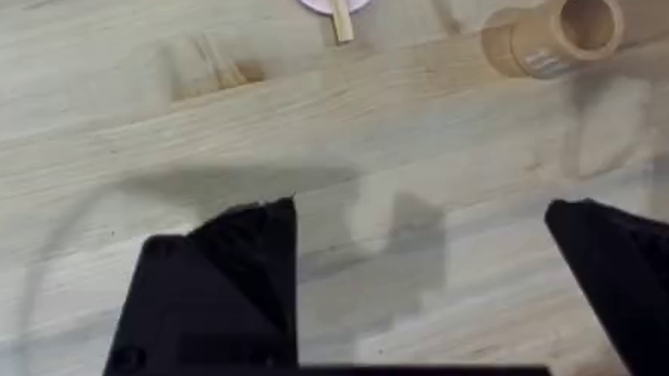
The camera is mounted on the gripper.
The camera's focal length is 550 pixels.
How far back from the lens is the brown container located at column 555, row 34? 409 mm.
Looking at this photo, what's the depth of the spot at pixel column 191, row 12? 411 mm.
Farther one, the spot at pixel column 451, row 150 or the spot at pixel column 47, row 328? The spot at pixel column 451, row 150.
